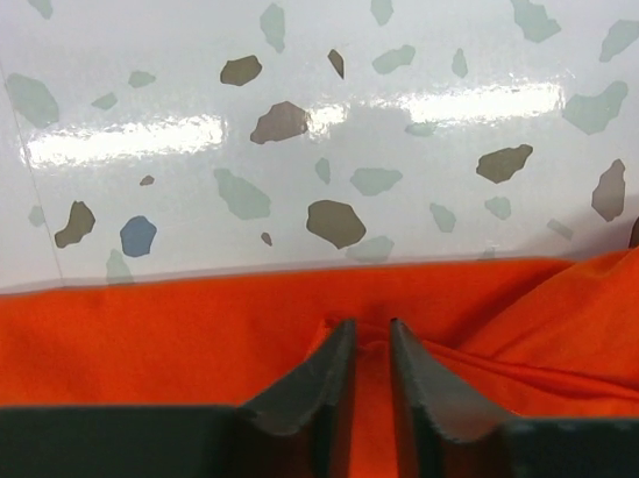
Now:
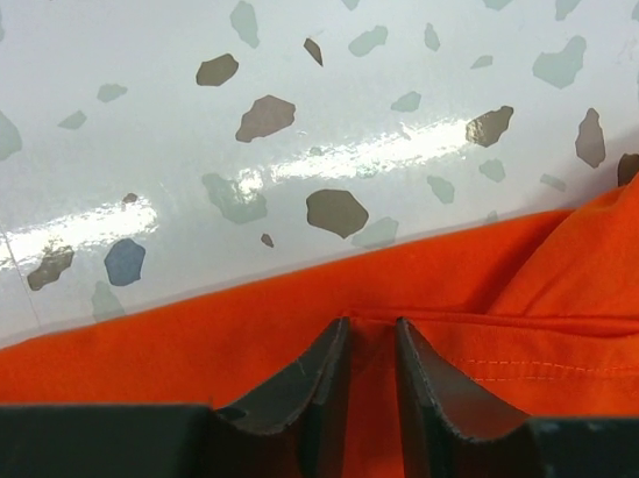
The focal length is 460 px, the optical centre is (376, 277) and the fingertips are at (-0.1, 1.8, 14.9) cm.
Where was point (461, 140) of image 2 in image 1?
[471, 172]
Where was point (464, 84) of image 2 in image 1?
[486, 116]
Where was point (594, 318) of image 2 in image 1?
[565, 373]
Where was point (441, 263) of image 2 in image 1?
[430, 289]
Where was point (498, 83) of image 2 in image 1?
[522, 119]
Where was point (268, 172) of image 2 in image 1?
[276, 175]
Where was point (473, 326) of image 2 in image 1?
[440, 357]
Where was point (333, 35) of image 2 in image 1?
[359, 49]
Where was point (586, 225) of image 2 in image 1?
[572, 286]
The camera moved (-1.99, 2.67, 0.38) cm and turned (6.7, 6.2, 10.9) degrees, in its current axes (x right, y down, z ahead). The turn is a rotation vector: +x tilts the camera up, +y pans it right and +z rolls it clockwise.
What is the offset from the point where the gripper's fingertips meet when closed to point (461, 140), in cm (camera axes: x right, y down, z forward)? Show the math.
In image 1: (471, 172)
Lens distortion: small
Corrected for the turn = (471, 172) rotated by (-6.7, -6.2, -10.9) degrees = (403, 217)
Parallax in y = 217 − 140 = 77 px
Pixels from centre = 217 − 277 = -60 px
Depth = (focal length × move down − pixels from centre × move ahead) / parallax = (460 × 2.67 − (-60) × 0.38) / 77 = (1228.2 − (-22.8)) / 77 = 1251 / 77 = 16.2 cm
Right of the camera = (x − centre x) × depth / focal length = (461 − 376) × 16.2 / 460 = 3.0 cm
Down from the camera = (y − centre y) × depth / focal length = (140 − 277) × 16.2 / 460 = -4.8 cm
Offset = (right, down, depth) − fingertips = (3.0, -4.8, 16.2) − (-0.1, 1.8, 14.9) = (3.1, -6.6, 1.3) cm
Between the fingers? no
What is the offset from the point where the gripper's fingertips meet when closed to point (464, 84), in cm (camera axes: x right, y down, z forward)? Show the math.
In image 1: (486, 116)
Lens distortion: small
Corrected for the turn = (486, 116) rotated by (-6.7, -6.2, -10.9) degrees = (406, 164)
Parallax in y = 164 − 84 = 80 px
Pixels from centre = 164 − 277 = -113 px
Depth = (focal length × move down − pixels from centre × move ahead) / parallax = (460 × 2.67 − (-113) × 0.38) / 80 = (1228.2 − (-42.94)) / 80 = 1271.14 / 80 = 15.9 cm
Right of the camera = (x − centre x) × depth / focal length = (464 − 376) × 15.9 / 460 = 3.0 cm
Down from the camera = (y − centre y) × depth / focal length = (84 − 277) × 15.9 / 460 = -6.7 cm
Offset = (right, down, depth) − fingertips = (3.0, -6.7, 15.9) − (-0.1, 1.8, 14.9) = (3.1, -8.5, 1.0) cm
Between the fingers? no
